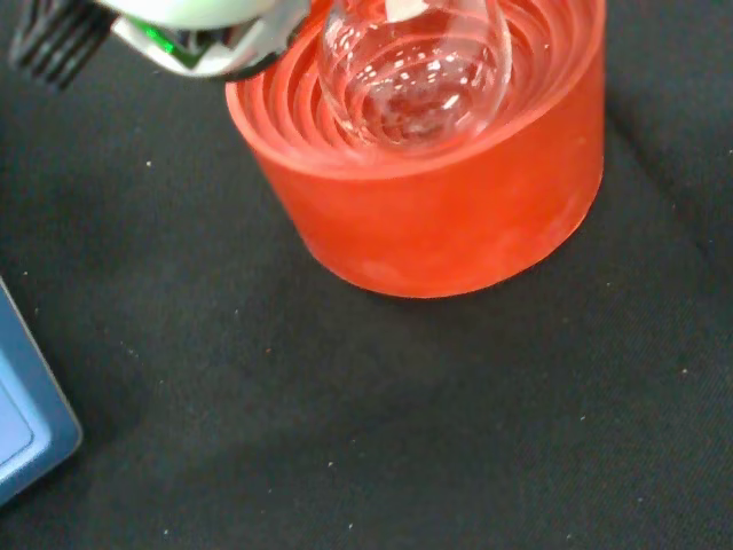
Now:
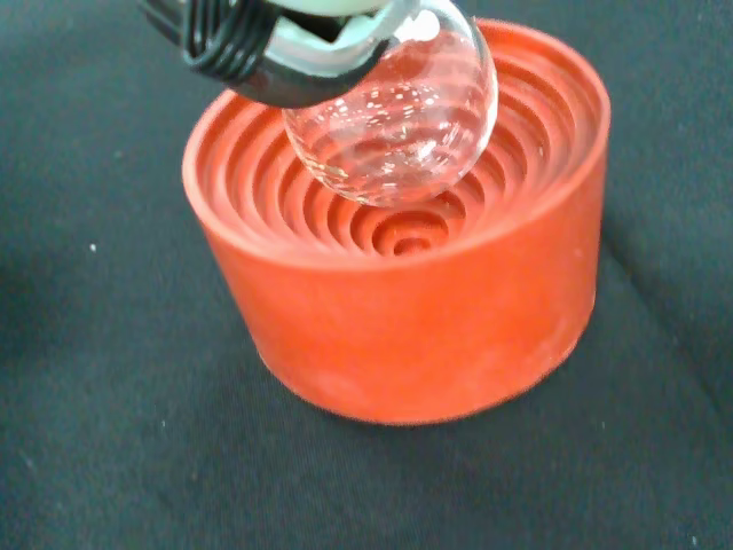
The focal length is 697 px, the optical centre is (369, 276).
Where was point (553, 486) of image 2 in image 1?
[565, 337]
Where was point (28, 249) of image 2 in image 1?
[91, 169]
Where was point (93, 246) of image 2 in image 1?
[148, 163]
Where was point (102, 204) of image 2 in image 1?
[149, 121]
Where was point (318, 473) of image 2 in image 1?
[370, 342]
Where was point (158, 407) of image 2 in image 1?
[229, 299]
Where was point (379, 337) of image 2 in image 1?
[412, 228]
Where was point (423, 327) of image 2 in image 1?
[448, 216]
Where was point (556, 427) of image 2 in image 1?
[567, 290]
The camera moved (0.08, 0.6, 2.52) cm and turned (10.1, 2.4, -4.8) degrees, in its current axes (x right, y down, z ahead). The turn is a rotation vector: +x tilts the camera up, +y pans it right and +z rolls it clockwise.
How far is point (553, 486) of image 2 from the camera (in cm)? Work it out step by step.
In image 1: (565, 337)
Lens distortion: small
Corrected for the turn = (565, 337) rotated by (-10.1, -2.4, 4.8) degrees = (529, 478)
Parallax in x = 529 - 553 = -24 px
Pixels from centre = 529 - 369 = 160 px
Depth = (focal length * move right - pixels from centre * move ahead) / parallax = (697 * 0.08 - 160 * 2.52) / (-24) = (55.76 - 403.2) / (-24) = -347.44 / (-24) = 14.5 cm
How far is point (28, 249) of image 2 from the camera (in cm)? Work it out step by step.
In image 1: (91, 169)
Lens distortion: small
Corrected for the turn = (91, 169) rotated by (-10.1, -2.4, 4.8) degrees = (66, 268)
Parallax in x = 66 - 28 = 38 px
Pixels from centre = 66 - 369 = -303 px
Depth = (focal length * move right - pixels from centre * move ahead) / parallax = (697 * 0.08 - (-303) * 2.52) / 38 = (55.76 - (-763.56)) / 38 = 819.32 / 38 = 21.6 cm
